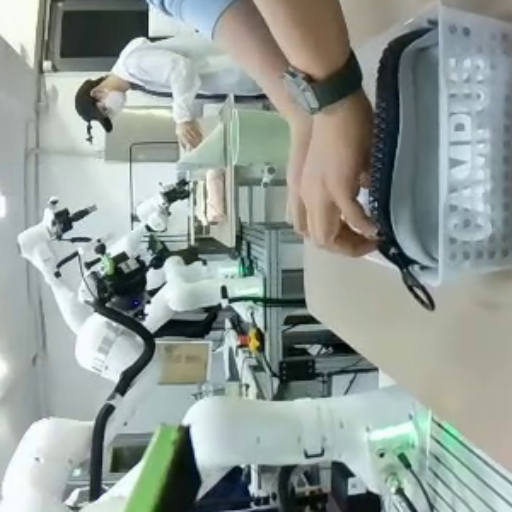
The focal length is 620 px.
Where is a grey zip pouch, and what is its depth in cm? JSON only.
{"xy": [417, 156], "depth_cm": 47.7}
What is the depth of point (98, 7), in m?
5.773
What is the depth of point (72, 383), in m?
5.266
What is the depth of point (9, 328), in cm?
444.8
